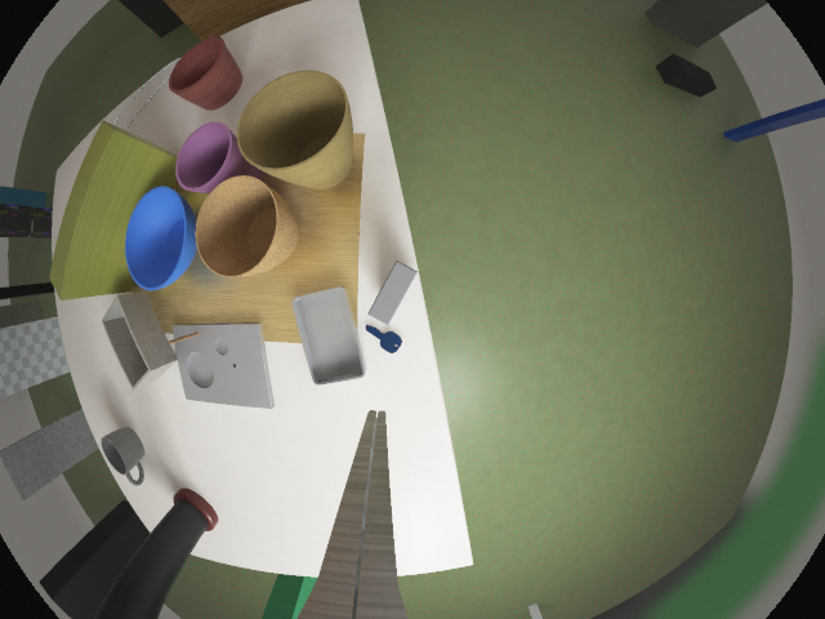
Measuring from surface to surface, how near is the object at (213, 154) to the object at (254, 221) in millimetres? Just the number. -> 6
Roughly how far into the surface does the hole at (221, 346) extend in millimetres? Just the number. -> 4
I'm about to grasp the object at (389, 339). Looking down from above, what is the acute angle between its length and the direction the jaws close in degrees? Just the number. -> 34
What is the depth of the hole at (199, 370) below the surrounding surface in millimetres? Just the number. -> 7
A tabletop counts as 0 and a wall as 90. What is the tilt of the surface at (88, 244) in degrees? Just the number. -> 90
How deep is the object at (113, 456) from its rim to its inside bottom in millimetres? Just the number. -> 56
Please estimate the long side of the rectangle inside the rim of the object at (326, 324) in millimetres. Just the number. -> 90
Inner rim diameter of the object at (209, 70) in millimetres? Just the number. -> 77
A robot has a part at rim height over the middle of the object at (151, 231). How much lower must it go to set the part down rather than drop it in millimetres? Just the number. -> 52
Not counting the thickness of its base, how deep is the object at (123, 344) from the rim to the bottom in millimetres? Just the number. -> 52
